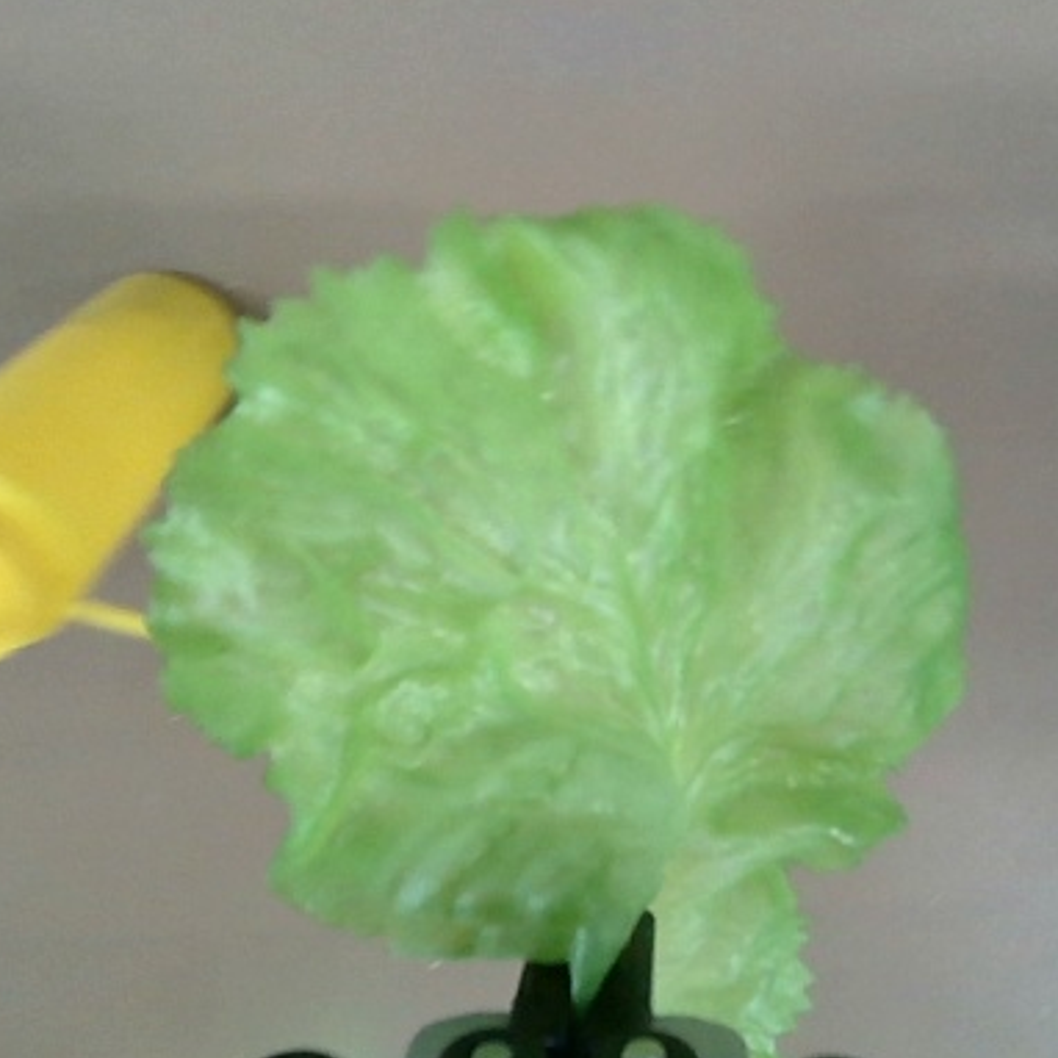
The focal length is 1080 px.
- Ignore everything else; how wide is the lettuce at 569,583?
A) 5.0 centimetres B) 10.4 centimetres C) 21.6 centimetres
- B
